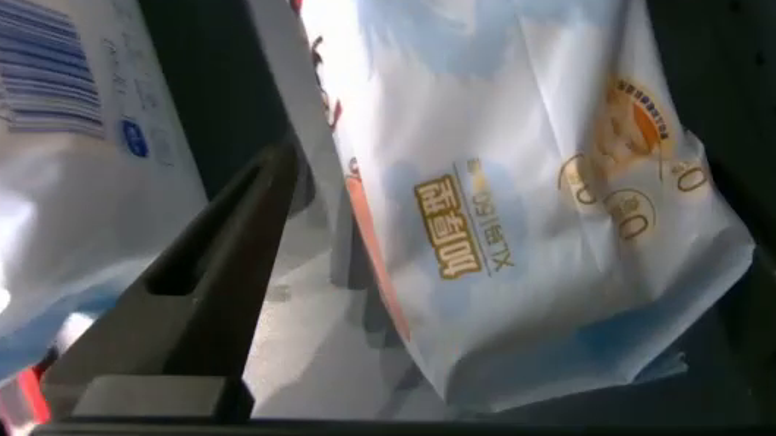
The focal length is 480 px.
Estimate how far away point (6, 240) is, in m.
0.078
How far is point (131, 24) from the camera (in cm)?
13.2
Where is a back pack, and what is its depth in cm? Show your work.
Position in the image: (532, 160)
Edges: (347, 180), (663, 72)
Size in the image = sqrt((663 - 347)^2 + (180 - 72)^2) = 334 px
True size: about 6.3 cm
Distance from the camera = focal length * true size / size in the image = 480 * 6.3 / 334 = 9.1 cm
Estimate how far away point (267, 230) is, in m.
0.109
